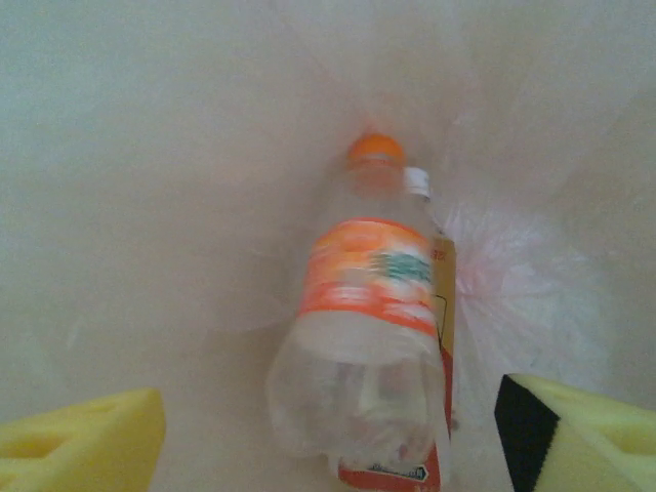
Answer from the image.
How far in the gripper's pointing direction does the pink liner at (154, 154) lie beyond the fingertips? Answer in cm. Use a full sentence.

The axial distance from the jaws to the pink liner at (154, 154) is 27.5 centimetres.

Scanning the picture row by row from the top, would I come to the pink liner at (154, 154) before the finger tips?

Yes.

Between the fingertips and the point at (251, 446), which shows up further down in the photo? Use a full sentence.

In the photo, the point at (251, 446) appears further down.

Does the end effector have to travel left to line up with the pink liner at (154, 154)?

yes

